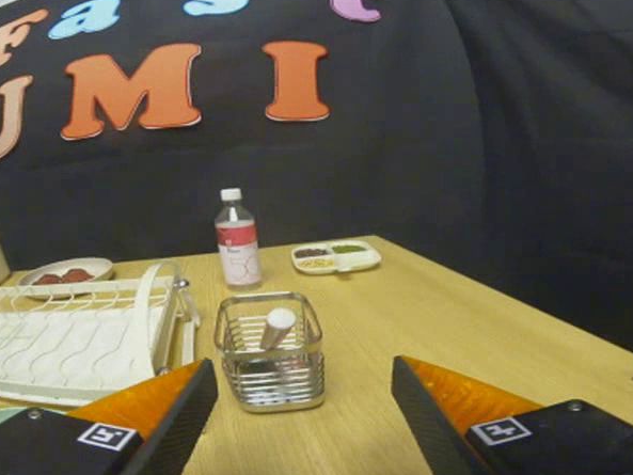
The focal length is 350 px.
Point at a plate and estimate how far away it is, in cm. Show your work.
Pixel: (337, 256)
Endpoints: (292, 260), (378, 253)
Span in the image = √((378 - 292)² + (260 - 253)²) = 86 px
Physical span ≈ 15.9 cm
Distance = focal length × physical span / span in the image = 350 × 15.9 / 86 = 64.7 cm
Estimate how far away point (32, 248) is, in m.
0.728
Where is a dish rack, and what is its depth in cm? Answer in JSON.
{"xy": [52, 345], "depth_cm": 34.4}
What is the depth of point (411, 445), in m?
0.207
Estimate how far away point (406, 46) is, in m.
0.718
